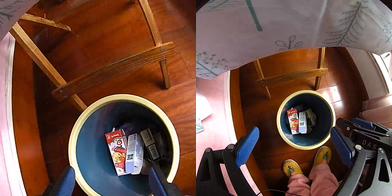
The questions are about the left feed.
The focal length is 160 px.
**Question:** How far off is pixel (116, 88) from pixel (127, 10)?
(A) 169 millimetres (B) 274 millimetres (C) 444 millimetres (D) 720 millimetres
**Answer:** (C) 444 millimetres

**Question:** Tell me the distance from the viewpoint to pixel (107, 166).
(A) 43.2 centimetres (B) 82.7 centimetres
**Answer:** (A) 43.2 centimetres

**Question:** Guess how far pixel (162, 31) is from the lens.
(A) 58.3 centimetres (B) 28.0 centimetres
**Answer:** (A) 58.3 centimetres

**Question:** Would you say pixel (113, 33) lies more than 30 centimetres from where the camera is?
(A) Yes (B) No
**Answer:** (A) Yes

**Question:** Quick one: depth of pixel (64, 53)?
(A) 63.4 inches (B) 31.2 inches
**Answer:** (B) 31.2 inches

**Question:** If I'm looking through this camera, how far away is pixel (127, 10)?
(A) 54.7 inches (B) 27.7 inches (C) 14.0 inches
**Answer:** (B) 27.7 inches

